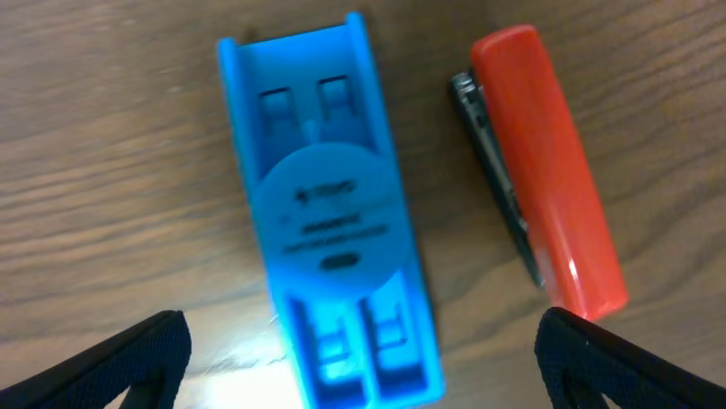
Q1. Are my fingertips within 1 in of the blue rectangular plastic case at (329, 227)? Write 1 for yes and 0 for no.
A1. 0

